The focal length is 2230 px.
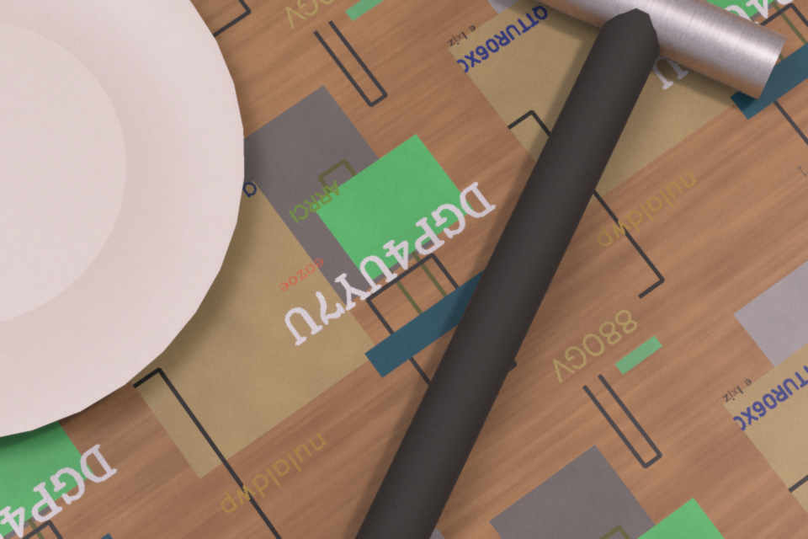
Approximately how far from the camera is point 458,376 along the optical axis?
827 mm

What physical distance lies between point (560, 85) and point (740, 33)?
7.4 cm

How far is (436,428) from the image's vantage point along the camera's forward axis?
0.821 metres

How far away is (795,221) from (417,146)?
0.151 meters

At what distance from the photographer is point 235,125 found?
2.830 ft

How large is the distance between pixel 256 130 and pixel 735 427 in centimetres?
21.9

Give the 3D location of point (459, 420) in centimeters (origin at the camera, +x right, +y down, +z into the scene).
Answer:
(2.0, 5.6, 82.3)

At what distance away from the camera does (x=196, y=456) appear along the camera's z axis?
2.769 feet

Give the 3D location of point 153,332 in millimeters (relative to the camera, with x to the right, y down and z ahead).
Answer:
(-95, 24, 842)

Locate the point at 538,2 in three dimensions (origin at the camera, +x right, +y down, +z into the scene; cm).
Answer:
(5.3, -10.6, 88.5)

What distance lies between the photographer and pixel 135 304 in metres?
0.847

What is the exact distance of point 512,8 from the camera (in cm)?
89.2

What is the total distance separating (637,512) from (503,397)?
2.63 inches

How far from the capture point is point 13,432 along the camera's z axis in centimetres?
83.1

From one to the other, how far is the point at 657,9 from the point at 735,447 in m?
0.171

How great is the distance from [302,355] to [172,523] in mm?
81

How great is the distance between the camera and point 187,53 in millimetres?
872

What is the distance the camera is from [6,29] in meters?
0.884
